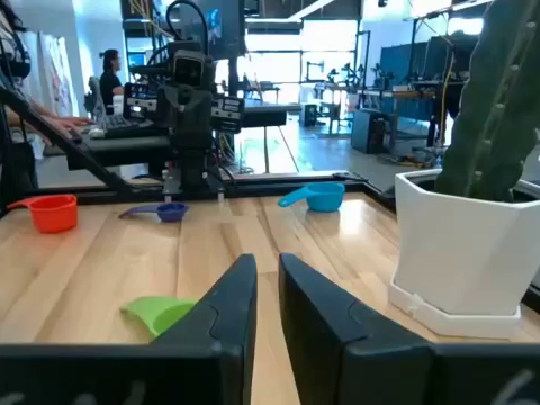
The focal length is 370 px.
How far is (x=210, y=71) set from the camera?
0.57 metres

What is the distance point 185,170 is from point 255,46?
459.5 centimetres

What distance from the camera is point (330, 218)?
2.192 ft

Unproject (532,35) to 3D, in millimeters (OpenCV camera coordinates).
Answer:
(210, -134, 314)

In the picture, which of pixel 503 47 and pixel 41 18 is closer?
pixel 503 47

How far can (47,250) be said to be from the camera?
516mm

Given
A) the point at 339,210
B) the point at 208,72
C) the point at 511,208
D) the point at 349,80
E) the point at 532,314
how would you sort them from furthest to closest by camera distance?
the point at 349,80
the point at 339,210
the point at 208,72
the point at 532,314
the point at 511,208

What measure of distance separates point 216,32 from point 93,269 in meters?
0.91

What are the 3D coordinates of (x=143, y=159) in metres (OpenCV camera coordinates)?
(-0.359, -0.122, 1.001)

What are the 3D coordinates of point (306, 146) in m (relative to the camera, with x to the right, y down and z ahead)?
(0.496, -0.782, 5.222)

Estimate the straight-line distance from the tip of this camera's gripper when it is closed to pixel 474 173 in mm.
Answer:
313

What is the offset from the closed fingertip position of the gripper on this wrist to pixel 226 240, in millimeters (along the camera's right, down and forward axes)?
(-69, 40, 460)

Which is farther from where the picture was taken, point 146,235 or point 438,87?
point 438,87

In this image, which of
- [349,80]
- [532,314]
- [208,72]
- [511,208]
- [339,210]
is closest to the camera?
[511,208]

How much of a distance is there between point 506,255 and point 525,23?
19.4cm

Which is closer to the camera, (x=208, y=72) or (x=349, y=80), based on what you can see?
(x=208, y=72)

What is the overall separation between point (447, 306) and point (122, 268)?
15.24 inches

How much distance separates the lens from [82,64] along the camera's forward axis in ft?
14.47

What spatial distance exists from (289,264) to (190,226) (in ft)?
1.78

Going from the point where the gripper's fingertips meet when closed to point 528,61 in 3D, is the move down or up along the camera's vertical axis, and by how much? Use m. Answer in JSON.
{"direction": "up", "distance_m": 0.135}

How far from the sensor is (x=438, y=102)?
195.36 inches

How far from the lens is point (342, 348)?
0.204 feet

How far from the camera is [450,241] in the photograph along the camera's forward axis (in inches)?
13.85

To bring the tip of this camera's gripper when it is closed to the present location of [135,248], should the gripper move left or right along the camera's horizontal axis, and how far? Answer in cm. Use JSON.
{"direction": "left", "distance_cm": 20.4}

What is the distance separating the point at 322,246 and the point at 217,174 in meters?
0.32

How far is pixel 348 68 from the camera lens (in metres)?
5.13

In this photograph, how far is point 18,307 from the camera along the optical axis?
1.258 ft
